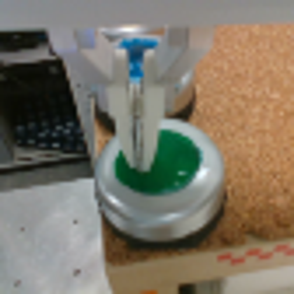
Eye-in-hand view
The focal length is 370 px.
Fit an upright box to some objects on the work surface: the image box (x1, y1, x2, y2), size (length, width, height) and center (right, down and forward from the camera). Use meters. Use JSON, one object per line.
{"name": "silver round tin", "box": [94, 119, 224, 242], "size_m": [0.066, 0.058, 0.036], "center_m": [0.007, 0.022, 0.198]}

